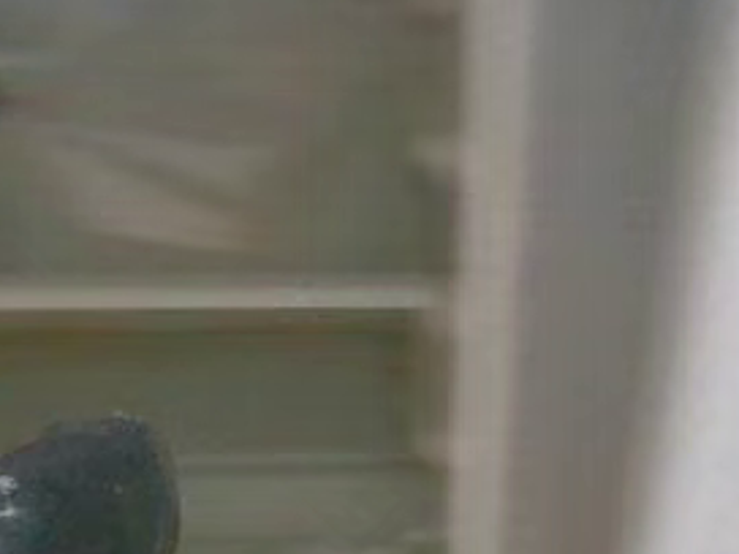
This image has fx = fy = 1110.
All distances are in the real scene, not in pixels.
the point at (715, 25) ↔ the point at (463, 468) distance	0.190 m
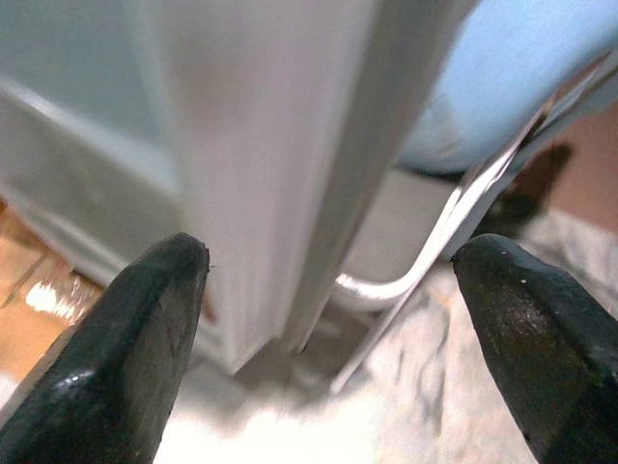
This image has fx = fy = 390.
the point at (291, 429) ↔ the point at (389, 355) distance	0.248 m
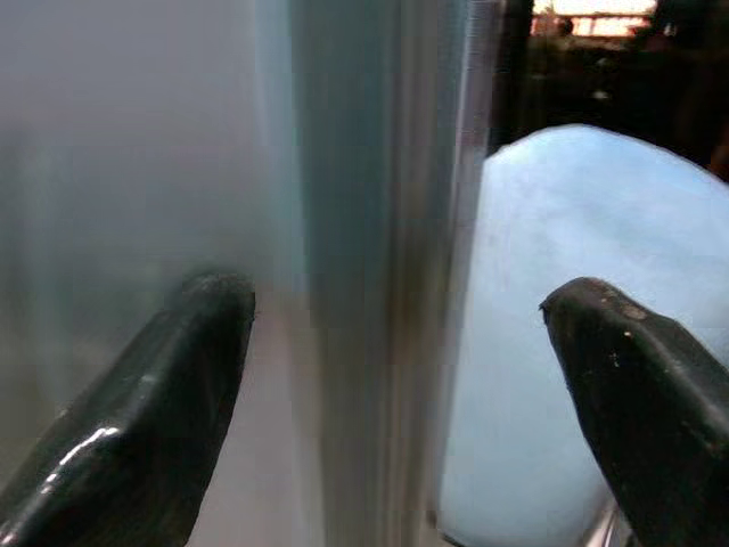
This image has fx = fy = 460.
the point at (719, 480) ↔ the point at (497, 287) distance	0.408 m
